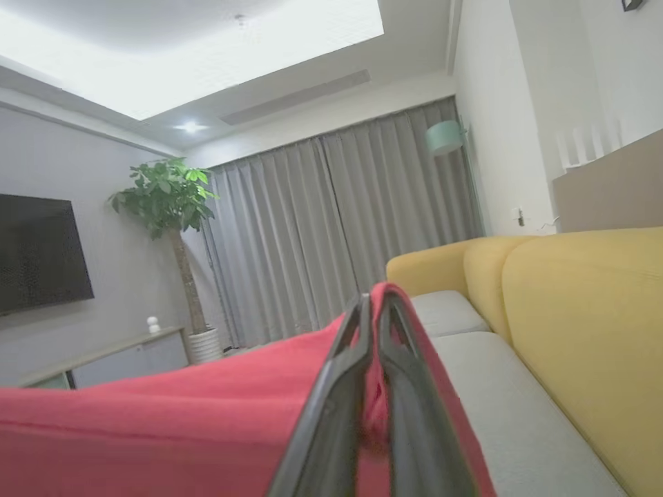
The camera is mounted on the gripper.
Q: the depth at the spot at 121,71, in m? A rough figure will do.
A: 2.8
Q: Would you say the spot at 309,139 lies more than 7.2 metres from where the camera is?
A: No.
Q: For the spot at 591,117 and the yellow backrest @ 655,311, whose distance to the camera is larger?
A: spot at 591,117
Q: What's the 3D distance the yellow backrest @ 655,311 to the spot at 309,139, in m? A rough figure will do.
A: 3.6
